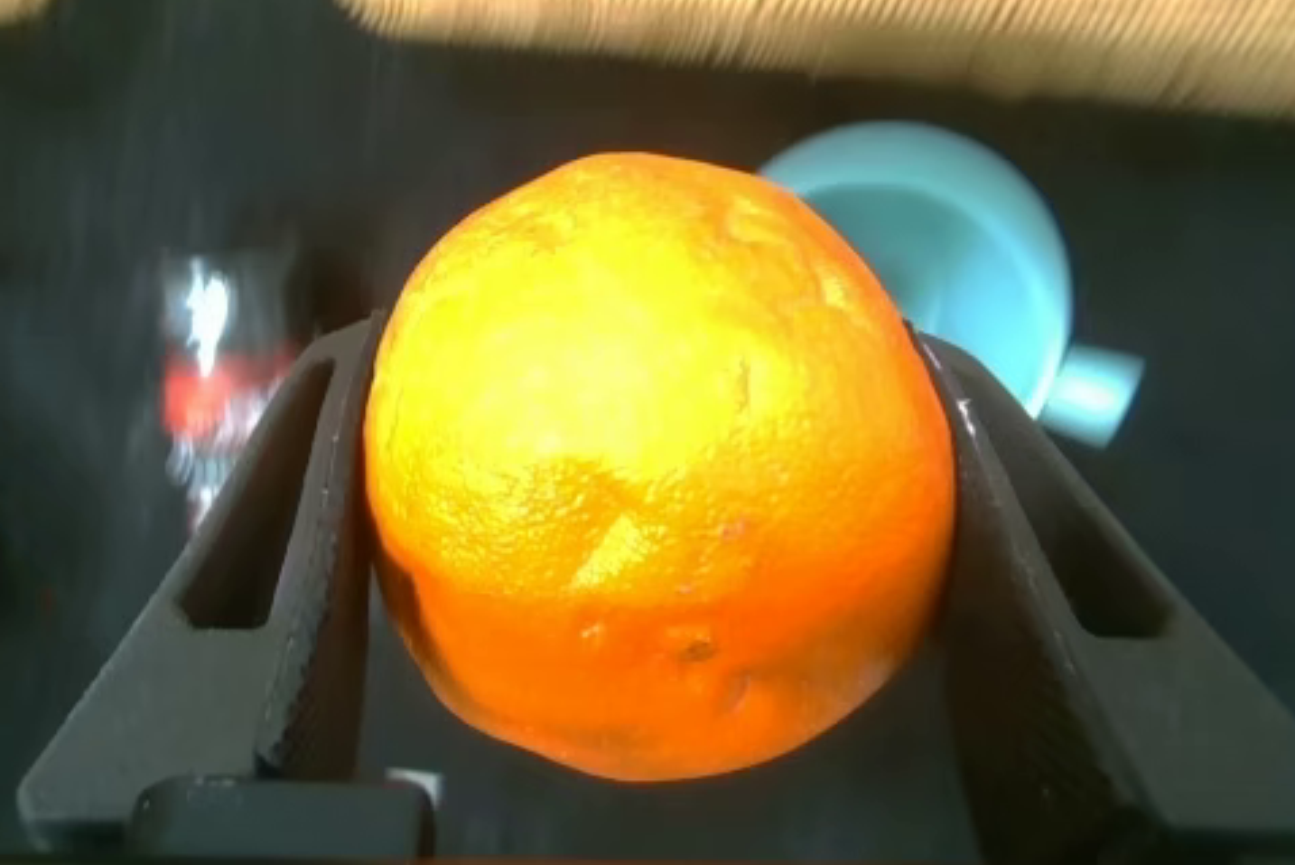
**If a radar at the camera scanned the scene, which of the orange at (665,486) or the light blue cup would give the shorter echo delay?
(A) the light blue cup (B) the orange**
(B) the orange

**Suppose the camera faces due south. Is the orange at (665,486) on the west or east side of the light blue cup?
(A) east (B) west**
(A) east

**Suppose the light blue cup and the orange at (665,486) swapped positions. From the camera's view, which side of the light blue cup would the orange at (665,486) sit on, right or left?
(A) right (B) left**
(A) right

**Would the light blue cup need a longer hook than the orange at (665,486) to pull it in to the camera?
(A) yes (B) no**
(A) yes

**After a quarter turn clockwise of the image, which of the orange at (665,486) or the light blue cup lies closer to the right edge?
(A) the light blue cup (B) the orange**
(A) the light blue cup

